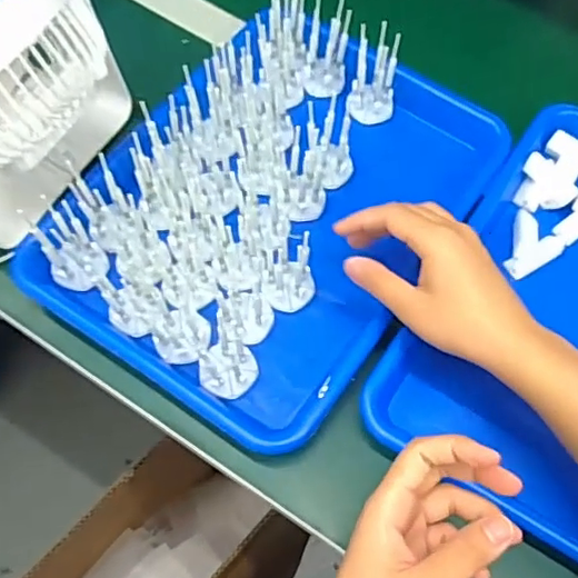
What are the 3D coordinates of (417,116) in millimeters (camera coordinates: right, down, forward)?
(112, -143, 535)

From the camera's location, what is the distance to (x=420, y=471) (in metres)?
0.307

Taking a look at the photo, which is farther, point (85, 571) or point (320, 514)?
point (85, 571)

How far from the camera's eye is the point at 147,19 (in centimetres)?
59.7

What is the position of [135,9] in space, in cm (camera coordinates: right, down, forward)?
(-13.5, -24.8, 60.1)

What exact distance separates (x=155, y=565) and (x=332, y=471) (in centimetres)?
55.3

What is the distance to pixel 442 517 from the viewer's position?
1.085ft

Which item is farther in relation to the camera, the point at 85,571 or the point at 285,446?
the point at 85,571

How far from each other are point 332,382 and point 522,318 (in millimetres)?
128

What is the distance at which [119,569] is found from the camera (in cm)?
86.7

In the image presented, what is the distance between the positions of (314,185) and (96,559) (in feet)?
2.211

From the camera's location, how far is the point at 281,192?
48.7 centimetres

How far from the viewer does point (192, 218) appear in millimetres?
478

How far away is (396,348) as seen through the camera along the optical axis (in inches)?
16.44

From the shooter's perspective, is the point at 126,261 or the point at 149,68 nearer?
the point at 126,261

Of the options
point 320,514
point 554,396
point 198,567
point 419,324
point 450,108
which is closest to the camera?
point 554,396

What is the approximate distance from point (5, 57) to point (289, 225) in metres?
0.207

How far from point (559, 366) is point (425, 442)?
0.319ft

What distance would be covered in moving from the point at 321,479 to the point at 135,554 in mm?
578

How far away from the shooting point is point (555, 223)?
0.487 meters

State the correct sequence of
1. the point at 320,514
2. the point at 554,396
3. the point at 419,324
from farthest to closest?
the point at 320,514, the point at 419,324, the point at 554,396

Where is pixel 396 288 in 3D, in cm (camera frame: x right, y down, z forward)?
(6.9, 0.2, 38.7)

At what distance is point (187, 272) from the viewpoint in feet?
1.483
